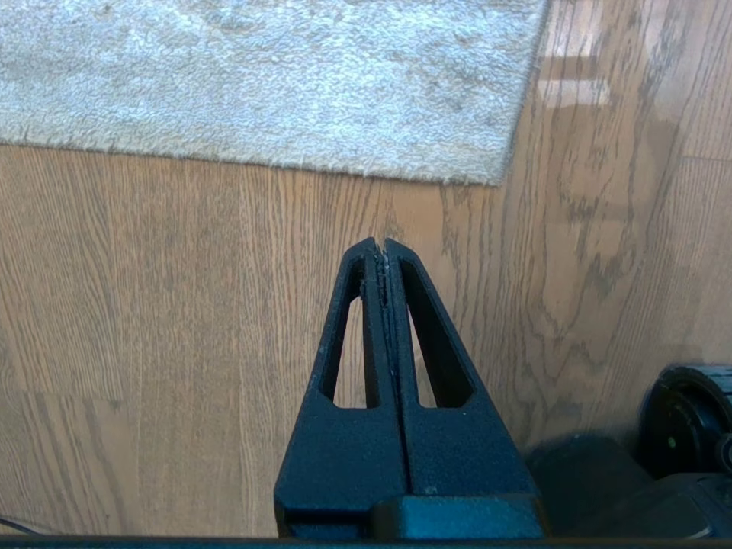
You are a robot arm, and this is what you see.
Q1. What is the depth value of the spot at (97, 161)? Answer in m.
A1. The spot at (97, 161) sits about 0.435m away.

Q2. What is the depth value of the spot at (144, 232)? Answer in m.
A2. The spot at (144, 232) sits about 0.463m away.

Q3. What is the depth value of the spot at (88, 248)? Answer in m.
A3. The spot at (88, 248) sits about 0.470m away.

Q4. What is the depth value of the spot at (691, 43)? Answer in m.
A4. The spot at (691, 43) sits about 0.408m away.

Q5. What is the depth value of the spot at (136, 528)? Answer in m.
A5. The spot at (136, 528) sits about 0.630m away.

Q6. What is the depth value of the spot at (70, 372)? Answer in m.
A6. The spot at (70, 372) sits about 0.531m away.

